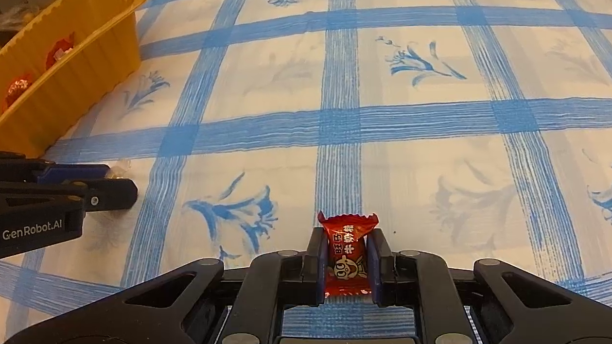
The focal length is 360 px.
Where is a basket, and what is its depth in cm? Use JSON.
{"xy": [97, 10], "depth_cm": 33.9}
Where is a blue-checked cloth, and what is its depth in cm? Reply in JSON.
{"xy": [473, 87], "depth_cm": 23.2}
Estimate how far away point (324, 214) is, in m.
0.187
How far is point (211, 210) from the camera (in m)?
0.195
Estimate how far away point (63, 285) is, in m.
0.169
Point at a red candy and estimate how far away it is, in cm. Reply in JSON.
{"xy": [346, 278], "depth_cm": 13.2}
